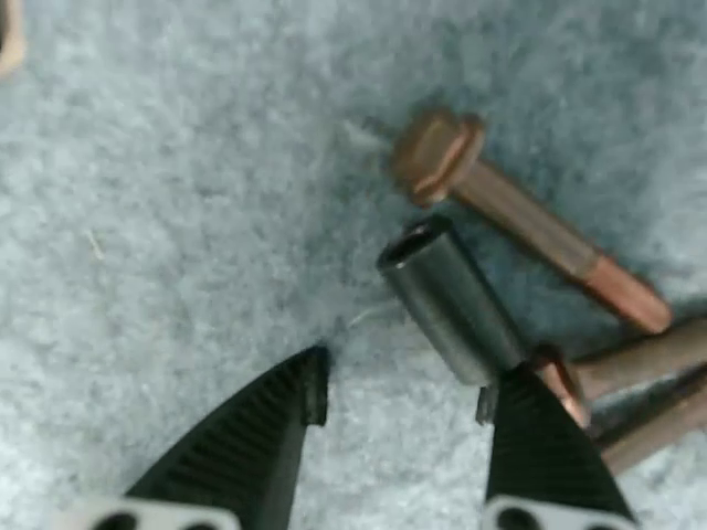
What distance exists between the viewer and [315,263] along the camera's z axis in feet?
0.366

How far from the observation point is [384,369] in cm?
12.2

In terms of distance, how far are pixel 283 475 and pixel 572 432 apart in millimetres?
55

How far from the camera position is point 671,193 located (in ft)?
0.381

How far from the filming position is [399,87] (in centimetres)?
10.3

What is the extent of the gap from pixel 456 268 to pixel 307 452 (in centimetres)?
6.1

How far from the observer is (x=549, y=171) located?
11.1 centimetres

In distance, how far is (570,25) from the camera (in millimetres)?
102

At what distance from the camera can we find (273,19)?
0.096 meters

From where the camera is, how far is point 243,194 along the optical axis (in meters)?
0.106

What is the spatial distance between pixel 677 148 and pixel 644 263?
27 millimetres

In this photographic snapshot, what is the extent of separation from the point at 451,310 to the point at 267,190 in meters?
0.047

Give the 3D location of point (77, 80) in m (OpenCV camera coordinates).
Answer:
(-0.056, -0.036, 0.097)

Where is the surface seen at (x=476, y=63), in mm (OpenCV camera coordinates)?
(22, -42, 103)

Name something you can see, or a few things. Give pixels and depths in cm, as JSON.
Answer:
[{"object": "sleeve", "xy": [453, 299], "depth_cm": 10.8}]

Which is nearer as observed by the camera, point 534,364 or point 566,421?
point 566,421

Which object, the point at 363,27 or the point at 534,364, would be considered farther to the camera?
the point at 534,364
